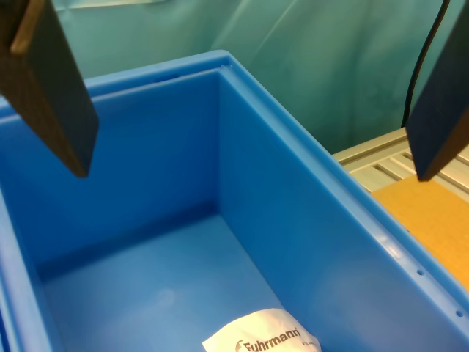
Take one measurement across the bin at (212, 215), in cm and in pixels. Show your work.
Actual size ≈ 16.2 cm
Edges: (234, 59), (234, 318)
Size in pixels = 318 − 59 = 259 px
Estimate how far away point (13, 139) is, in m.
0.22
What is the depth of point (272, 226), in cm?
27.6
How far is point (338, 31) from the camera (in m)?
0.49
